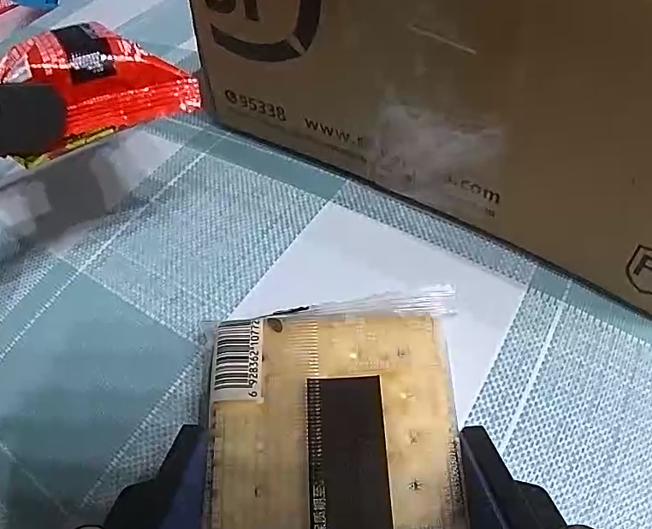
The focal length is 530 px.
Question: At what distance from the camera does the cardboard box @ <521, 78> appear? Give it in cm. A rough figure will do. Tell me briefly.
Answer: 14cm.

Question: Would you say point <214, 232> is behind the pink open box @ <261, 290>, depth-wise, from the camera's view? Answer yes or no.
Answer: I can't tell, because I don't see any pink open box.

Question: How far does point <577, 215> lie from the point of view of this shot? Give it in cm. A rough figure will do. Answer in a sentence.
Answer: The camera is 16cm from point <577, 215>.

